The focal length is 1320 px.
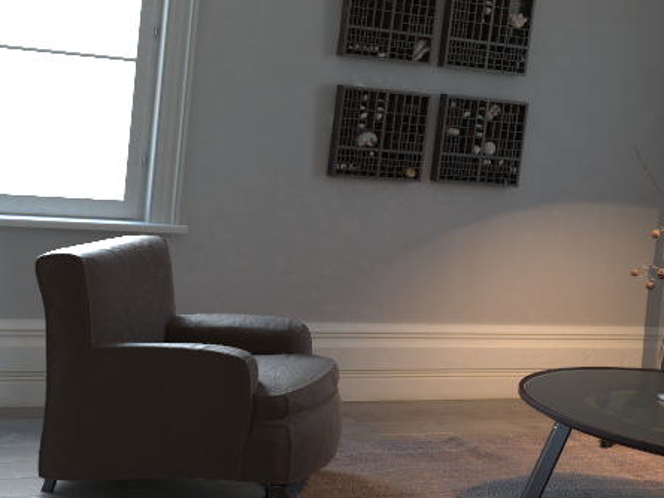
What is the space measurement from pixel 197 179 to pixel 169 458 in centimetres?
177

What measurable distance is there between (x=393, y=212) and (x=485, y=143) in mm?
570

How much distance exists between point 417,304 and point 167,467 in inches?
91.2

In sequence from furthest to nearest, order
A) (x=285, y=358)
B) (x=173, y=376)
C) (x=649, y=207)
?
1. (x=649, y=207)
2. (x=285, y=358)
3. (x=173, y=376)

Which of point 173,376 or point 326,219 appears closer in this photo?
point 173,376

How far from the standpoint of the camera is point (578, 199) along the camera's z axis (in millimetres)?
6664

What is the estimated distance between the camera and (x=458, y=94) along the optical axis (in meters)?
6.25

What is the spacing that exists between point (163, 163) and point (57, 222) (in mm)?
530

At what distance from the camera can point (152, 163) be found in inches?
219

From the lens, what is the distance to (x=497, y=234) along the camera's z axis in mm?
6466

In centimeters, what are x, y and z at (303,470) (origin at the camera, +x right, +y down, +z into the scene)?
(-9, 70, 426)

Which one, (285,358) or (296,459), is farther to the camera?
(285,358)

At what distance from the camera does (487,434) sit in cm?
578

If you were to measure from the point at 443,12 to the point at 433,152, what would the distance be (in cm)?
66

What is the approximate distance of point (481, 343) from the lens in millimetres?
6472

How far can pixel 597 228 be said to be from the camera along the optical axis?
6.75 metres

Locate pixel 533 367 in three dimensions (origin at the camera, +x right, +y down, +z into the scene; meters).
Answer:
(0.99, 0.58, 6.62)

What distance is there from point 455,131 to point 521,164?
475mm

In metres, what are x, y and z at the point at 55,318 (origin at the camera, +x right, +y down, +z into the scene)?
(-0.89, 0.22, 4.26)

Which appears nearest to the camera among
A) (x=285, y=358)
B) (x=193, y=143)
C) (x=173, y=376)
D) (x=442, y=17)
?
(x=173, y=376)

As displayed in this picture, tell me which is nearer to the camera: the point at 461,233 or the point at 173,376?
the point at 173,376

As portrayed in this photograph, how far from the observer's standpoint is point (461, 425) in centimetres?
590

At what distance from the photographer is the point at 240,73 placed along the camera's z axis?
5.71 m
